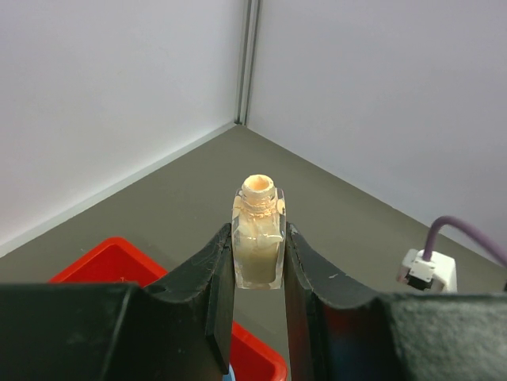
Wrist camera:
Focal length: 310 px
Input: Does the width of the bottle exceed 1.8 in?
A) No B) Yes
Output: A)
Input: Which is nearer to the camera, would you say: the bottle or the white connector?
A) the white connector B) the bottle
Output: B)
